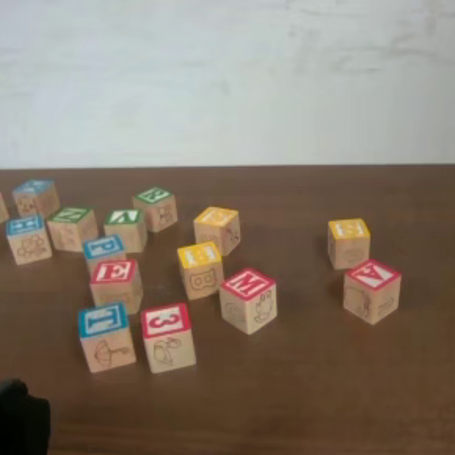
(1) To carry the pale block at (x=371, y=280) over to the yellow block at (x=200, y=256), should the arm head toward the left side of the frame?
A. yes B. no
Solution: A. yes
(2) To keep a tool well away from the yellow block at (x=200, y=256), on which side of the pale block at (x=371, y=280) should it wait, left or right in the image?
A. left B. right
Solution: B. right
